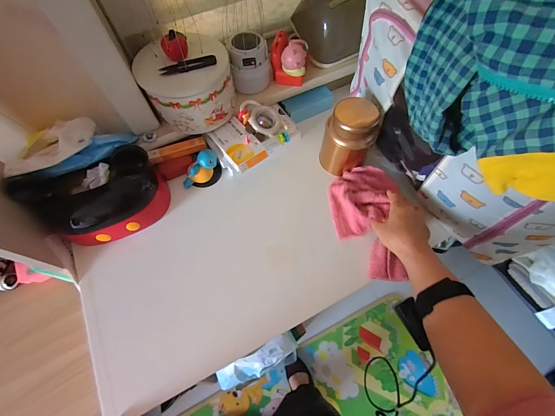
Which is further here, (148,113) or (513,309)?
(513,309)

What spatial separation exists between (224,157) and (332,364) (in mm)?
1045

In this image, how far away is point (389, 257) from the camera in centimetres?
46.9

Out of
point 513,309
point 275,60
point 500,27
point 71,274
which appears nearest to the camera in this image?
point 500,27

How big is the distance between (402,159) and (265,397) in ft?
3.562

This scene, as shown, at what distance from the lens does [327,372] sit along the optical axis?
3.691ft

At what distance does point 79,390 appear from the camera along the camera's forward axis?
1.594ft

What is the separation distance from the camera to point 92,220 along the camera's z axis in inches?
20.03

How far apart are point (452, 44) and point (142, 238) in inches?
21.84

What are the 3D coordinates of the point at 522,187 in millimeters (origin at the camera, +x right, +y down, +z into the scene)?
(237, -20, 254)

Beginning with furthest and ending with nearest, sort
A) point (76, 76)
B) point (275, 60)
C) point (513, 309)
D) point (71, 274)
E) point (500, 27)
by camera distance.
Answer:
point (513, 309) → point (275, 60) → point (71, 274) → point (76, 76) → point (500, 27)

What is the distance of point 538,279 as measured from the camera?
37.91 inches

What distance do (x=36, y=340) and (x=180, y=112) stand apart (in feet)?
1.748

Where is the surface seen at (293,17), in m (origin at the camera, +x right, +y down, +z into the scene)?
(0.035, -0.419, 0.578)

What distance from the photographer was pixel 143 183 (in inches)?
19.62

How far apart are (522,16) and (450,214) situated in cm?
31.8

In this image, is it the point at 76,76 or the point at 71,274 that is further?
the point at 71,274

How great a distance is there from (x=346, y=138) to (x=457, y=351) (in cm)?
36.2

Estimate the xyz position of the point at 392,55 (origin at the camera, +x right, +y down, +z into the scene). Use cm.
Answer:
(18.5, -24.4, 42.1)

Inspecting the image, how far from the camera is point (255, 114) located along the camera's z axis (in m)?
0.547

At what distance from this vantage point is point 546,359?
104.6cm

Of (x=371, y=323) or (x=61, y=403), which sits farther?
(x=371, y=323)

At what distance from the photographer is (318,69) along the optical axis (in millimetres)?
607
